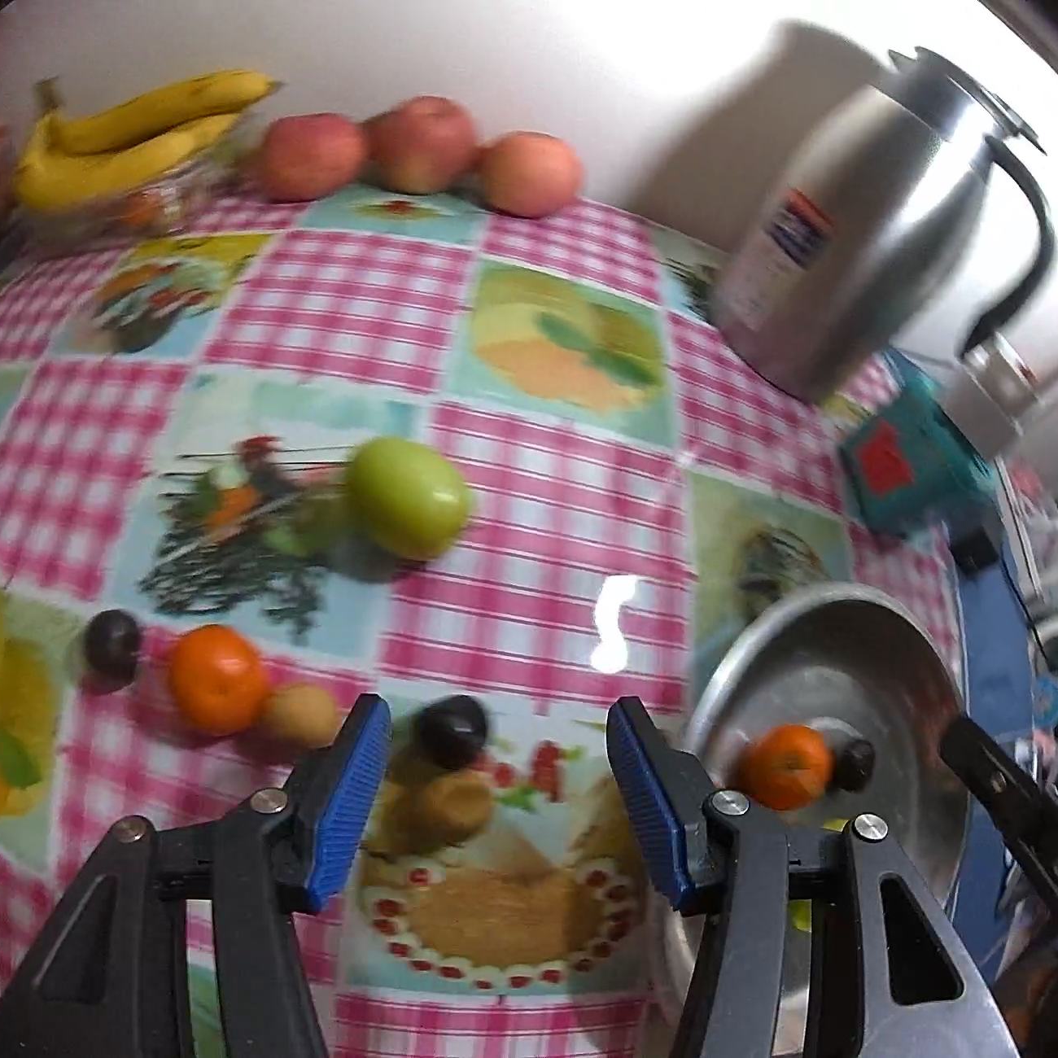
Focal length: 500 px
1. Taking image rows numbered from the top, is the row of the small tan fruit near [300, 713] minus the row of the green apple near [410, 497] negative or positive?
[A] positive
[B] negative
A
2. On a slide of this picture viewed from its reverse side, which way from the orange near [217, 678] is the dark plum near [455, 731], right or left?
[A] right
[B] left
B
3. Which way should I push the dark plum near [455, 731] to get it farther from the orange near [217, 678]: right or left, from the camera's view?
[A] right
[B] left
A
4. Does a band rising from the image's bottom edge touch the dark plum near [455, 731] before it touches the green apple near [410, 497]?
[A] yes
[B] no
A
